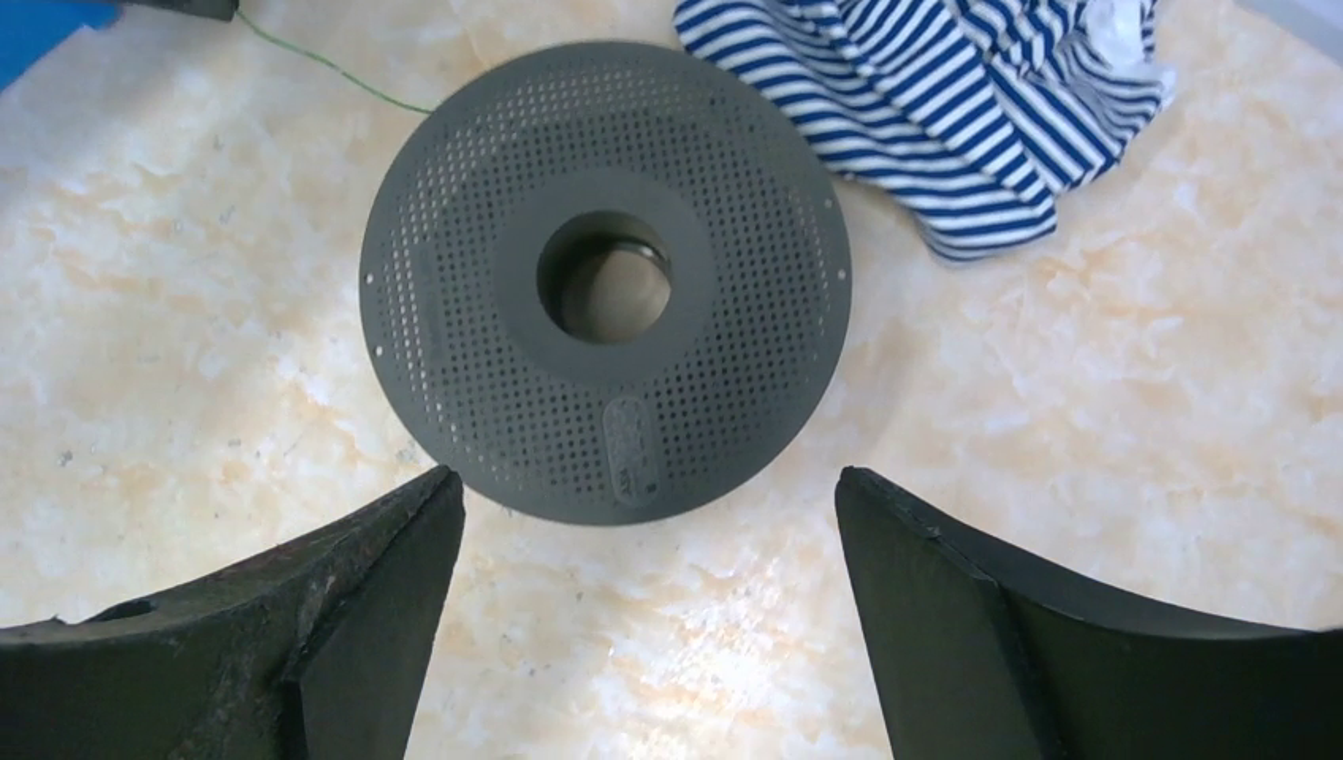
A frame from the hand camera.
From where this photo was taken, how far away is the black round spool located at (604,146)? 28.0 cm
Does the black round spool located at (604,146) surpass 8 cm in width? Yes
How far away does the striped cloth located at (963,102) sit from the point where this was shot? 30.2 cm
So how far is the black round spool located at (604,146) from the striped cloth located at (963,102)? 16.1 cm
